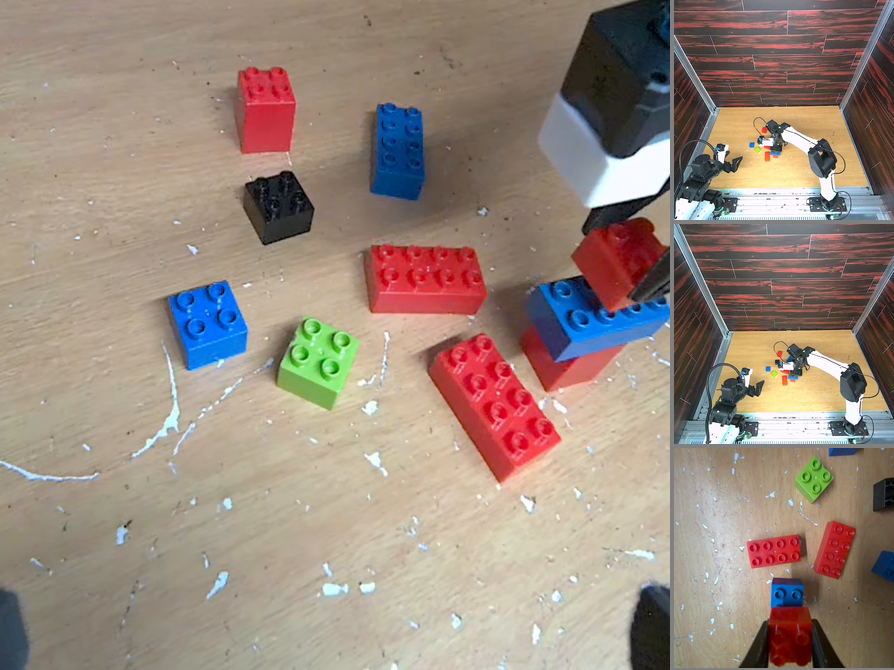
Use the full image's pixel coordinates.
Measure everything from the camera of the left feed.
Edge to edge, the blue square located at (x=206, y=323) spans 3.3 cm.
The estimated depth of the blue square located at (x=206, y=323) from the camera is 30.9 cm.
The distance separating the blue square located at (x=206, y=323) and the black square located at (x=278, y=204) is roughly 8.4 cm.
